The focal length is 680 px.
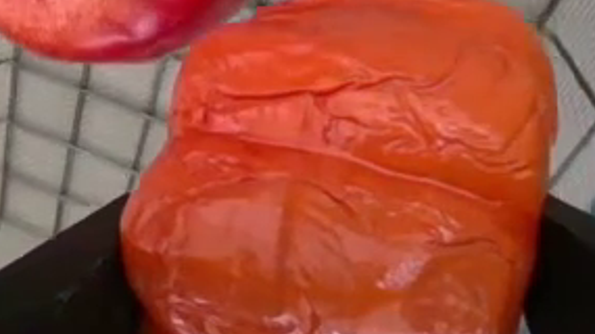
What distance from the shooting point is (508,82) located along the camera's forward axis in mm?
88

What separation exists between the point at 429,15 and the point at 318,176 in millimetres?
29

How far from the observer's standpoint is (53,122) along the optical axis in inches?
9.95

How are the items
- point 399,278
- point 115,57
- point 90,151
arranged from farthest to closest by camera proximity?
point 90,151 → point 115,57 → point 399,278

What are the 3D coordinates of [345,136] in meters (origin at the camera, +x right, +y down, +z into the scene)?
(0.006, -0.004, 0.085)

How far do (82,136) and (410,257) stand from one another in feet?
0.656

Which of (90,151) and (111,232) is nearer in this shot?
(111,232)

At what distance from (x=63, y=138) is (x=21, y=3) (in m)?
0.134

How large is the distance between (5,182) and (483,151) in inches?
9.63

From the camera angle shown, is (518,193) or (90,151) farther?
(90,151)

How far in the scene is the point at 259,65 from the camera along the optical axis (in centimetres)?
8.9

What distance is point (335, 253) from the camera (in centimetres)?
8.0

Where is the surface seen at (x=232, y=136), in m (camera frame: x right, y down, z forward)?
(-0.009, -0.004, 0.089)

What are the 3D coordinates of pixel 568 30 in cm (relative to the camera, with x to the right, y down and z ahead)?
(7.6, -3.8, 19.0)

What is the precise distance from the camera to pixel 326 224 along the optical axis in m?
0.080

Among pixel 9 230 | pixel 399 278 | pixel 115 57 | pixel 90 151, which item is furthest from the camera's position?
pixel 9 230

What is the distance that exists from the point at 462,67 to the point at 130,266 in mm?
50

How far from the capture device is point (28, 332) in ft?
0.209

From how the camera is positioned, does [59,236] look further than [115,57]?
No

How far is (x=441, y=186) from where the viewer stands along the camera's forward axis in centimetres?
8.4

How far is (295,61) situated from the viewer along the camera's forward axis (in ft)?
0.289

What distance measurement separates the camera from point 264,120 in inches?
3.46
